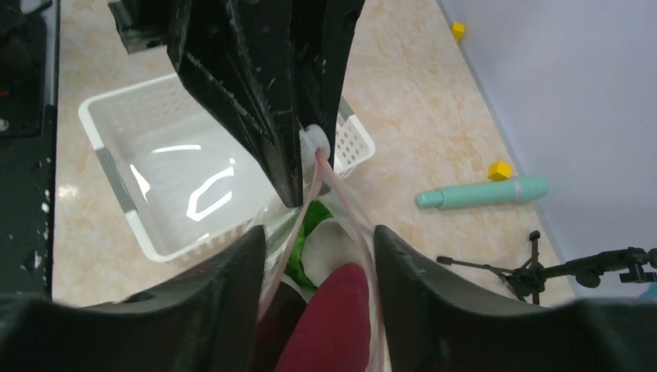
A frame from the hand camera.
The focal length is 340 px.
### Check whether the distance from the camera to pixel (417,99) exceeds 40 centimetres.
Yes

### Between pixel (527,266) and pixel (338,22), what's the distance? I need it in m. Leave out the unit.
0.510

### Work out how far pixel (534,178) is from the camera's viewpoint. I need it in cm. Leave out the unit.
55.4

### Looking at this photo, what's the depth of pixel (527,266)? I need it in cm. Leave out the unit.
49.5

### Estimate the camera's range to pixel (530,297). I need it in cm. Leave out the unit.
47.6

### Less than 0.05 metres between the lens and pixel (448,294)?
No

